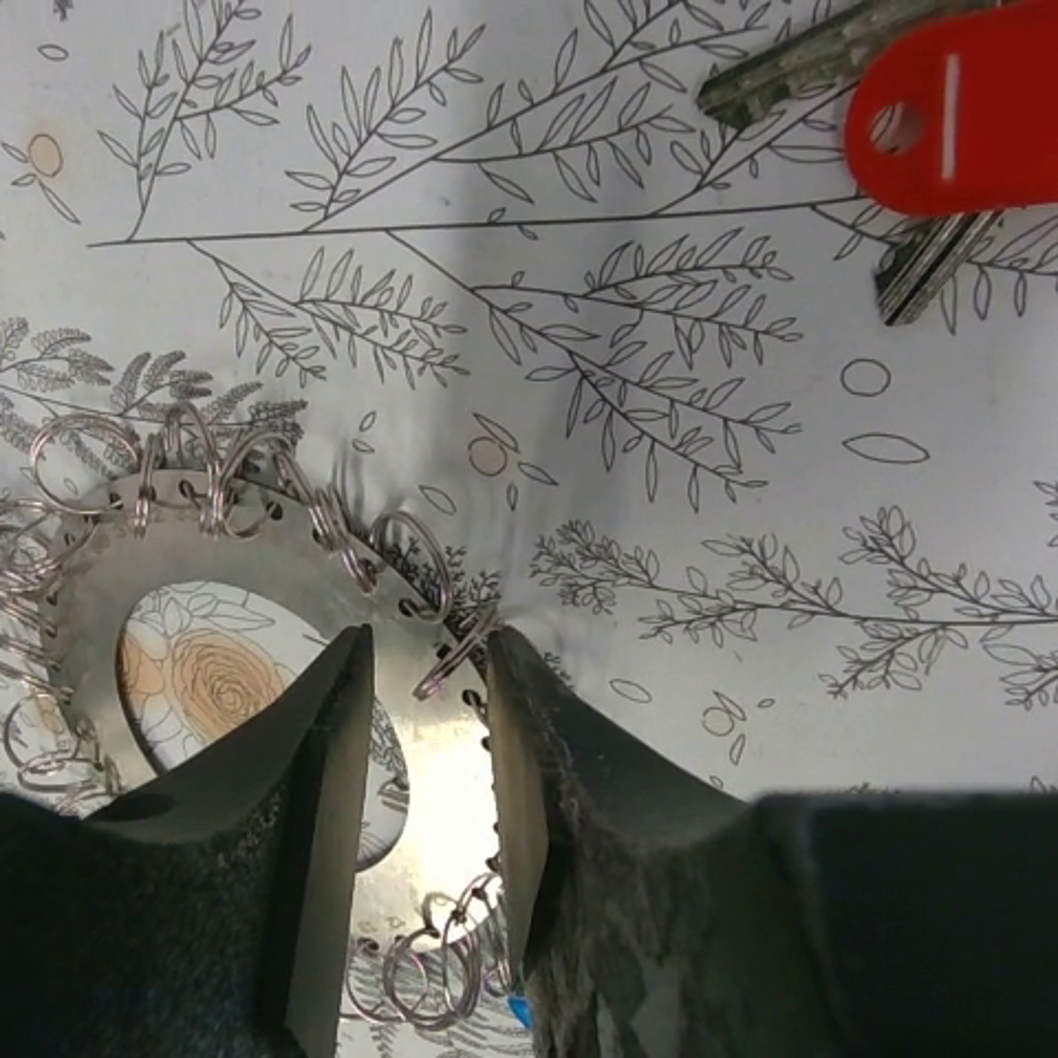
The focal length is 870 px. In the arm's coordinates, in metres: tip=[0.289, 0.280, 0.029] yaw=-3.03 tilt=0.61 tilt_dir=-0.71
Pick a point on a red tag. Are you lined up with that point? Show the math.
Red tag: at (1012, 98)
Spot straight below the gripper: (483, 589)
Gap right in the image ≈ 0.069 m
Gap up in the image ≈ 0.084 m
Image right, in the arm's axes = (cos(yaw), sin(yaw)) = (cos(-3.03), sin(-3.03)) = (-0.994, -0.111)
Image up, in the arm's axes = (-sin(yaw), cos(yaw)) = (0.111, -0.994)
Move = gap right · image right + gap up · image up = 0.069 · (-0.994, -0.111) + 0.084 · (0.111, -0.994) = (-0.059, -0.091) m
New position = tip + move = (0.289, 0.280) + (-0.059, -0.091) = (0.230, 0.189) m
Length of the move = √((-0.059)² + (-0.091)²) = 0.108 m
Lined up (within 0.02 m)? 0.108 ≥ 0.02, so no
